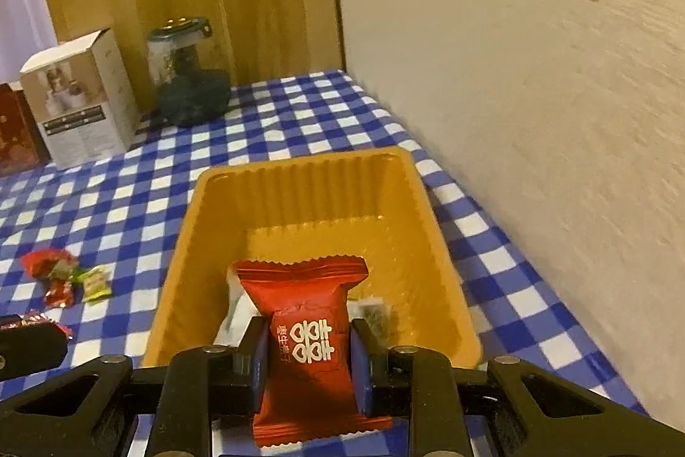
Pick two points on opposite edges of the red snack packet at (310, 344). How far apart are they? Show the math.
True span ≈ 5.5 cm
Edges: (299, 263), (324, 437)
Span in the image = √((324 − 299)² + (437 − 263)²) = 176 px
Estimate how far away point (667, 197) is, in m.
0.22
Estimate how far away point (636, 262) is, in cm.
25.7
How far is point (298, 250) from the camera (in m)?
0.46
